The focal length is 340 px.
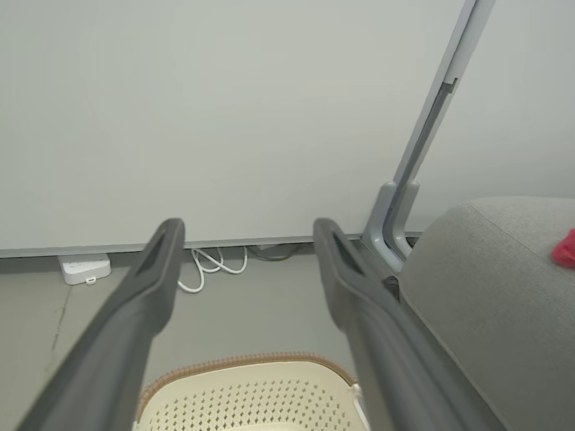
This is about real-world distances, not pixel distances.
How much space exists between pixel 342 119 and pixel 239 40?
0.886 ft

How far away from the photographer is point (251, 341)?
67.5 centimetres

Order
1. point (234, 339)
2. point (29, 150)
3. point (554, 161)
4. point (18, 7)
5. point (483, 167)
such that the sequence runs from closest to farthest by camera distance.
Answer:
point (18, 7)
point (29, 150)
point (234, 339)
point (483, 167)
point (554, 161)

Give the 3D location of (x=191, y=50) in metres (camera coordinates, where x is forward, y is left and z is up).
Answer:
(0.542, 0.159, 0.273)

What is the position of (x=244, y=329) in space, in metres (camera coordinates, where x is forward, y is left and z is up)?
(0.693, 0.089, -0.231)

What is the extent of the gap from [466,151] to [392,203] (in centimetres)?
22.6

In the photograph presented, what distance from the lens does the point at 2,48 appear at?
444 millimetres

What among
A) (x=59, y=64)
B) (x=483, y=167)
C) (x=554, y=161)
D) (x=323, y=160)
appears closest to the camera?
(x=59, y=64)

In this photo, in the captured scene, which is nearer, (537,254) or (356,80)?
(537,254)

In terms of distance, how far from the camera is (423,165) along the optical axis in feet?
2.900

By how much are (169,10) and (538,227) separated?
2.163 feet

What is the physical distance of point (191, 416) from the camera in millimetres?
474

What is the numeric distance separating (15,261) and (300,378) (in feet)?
2.151

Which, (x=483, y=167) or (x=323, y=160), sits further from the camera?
(x=483, y=167)

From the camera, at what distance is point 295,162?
2.429 feet

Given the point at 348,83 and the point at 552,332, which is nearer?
the point at 552,332

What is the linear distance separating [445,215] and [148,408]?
1.889 feet

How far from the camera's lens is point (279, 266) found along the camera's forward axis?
34.80 inches

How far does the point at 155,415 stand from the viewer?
1.352 ft

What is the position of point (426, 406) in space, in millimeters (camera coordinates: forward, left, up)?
(52, -20, -28)

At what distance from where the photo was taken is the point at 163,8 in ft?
1.621

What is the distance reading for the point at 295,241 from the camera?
34.52 inches

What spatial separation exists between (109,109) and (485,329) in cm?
69.2
